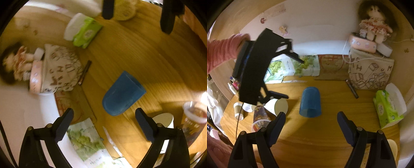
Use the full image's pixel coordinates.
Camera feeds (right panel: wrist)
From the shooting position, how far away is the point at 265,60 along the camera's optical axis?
7.8 centimetres

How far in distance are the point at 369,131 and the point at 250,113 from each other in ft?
1.700

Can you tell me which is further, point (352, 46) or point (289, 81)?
point (289, 81)

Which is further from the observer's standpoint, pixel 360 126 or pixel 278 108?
pixel 278 108

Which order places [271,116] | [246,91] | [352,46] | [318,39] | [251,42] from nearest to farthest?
[246,91] → [251,42] → [352,46] → [271,116] → [318,39]

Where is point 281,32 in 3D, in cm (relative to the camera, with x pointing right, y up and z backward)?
(-14.8, 29.5, -29.5)

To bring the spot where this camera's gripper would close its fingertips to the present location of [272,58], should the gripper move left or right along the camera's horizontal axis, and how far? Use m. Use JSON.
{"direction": "left", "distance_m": 0.049}

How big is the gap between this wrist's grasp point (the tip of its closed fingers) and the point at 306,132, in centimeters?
14.0

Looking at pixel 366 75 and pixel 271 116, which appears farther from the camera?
pixel 271 116

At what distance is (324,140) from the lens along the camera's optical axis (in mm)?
204

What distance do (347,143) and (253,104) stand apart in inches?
9.81

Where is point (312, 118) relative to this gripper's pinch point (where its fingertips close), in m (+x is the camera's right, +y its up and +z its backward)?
(0.001, -0.057, -0.133)

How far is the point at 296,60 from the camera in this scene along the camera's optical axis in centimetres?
18.0

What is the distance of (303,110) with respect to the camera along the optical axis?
24.0 cm

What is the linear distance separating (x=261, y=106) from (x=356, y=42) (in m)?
0.430

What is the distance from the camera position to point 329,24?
0.246m

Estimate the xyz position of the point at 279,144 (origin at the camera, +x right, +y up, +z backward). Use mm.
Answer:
(-106, -179, -207)

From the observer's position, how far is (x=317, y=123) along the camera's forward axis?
0.806ft

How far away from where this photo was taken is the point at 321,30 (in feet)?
0.905

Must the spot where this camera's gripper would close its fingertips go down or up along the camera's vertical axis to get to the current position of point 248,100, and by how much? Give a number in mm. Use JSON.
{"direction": "up", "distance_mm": 24}

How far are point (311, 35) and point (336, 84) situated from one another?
10.06 inches

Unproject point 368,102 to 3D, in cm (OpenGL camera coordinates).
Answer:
(22.6, -4.6, -25.7)

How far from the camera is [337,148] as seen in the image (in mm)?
178

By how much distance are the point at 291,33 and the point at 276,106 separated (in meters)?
0.335

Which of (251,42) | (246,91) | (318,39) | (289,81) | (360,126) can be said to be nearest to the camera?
(246,91)

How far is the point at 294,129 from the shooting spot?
0.793 ft

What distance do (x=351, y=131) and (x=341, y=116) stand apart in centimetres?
3.1
